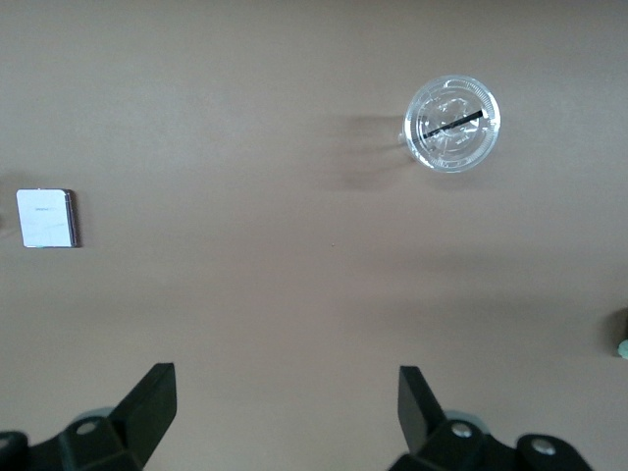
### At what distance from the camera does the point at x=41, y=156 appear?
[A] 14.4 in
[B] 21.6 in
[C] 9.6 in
B

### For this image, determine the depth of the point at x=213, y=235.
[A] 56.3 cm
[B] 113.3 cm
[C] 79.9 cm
A

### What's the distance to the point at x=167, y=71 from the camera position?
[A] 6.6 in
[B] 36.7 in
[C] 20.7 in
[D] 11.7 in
C

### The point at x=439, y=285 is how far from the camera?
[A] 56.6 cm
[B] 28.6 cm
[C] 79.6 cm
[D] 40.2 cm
A

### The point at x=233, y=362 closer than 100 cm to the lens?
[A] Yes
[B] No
A

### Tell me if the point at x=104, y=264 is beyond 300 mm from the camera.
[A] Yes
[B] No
A

